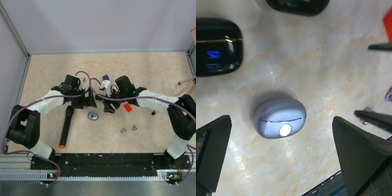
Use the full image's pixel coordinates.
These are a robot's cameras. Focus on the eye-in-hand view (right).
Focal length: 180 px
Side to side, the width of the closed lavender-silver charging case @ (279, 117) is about 0.062 m.
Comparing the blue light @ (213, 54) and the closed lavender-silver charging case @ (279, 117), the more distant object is the closed lavender-silver charging case.
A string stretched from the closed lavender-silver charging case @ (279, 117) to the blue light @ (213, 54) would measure 0.092 m.
